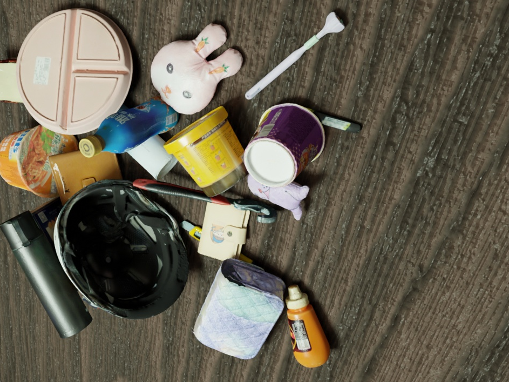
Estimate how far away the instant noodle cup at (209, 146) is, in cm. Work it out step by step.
Opposite edges: (191, 123), (233, 186)
Actual span ≈ 12.6 cm
Apparent span = √((233 - 191)² + (186 - 123)²) = 76 px
Focal length ≈ 500 px
Depth = focal length · actual span / apparent span = 500 · 12.6 / 76 = 82.9 cm
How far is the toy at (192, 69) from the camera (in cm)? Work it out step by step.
Opposite edges: (162, 100), (238, 50)
Actual span ≈ 15.0 cm
Apparent span = √((238 - 162)² + (100 - 50)²) = 91 px
Depth = focal length · actual span / apparent span = 500 · 15.0 / 91 = 82.4 cm
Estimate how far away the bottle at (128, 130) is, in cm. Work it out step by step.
Opposite edges: (79, 151), (173, 108)
Actual span ≈ 16.9 cm
Apparent span = √((173 - 79)² + (151 - 108)²) = 103 px
Depth = focal length · actual span / apparent span = 500 · 16.9 / 103 = 82.0 cm
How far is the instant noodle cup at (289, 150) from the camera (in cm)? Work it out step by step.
Opposite edges: (305, 107), (266, 186)
Actual span ≈ 13.4 cm
Apparent span = √((305 - 266)² + (186 - 107)²) = 88 px
Depth = focal length · actual span / apparent span = 500 · 13.4 / 88 = 76.1 cm
